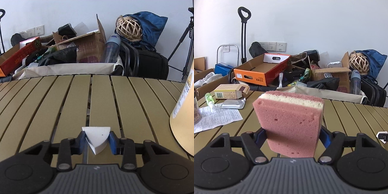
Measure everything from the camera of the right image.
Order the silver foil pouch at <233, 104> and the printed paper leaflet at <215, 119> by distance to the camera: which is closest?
printed paper leaflet
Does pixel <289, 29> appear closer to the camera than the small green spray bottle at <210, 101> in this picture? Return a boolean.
false
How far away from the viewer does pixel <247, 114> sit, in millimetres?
343
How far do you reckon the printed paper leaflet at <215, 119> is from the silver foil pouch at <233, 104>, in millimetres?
98
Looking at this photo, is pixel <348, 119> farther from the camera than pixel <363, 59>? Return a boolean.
false
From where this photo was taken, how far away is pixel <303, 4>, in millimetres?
745
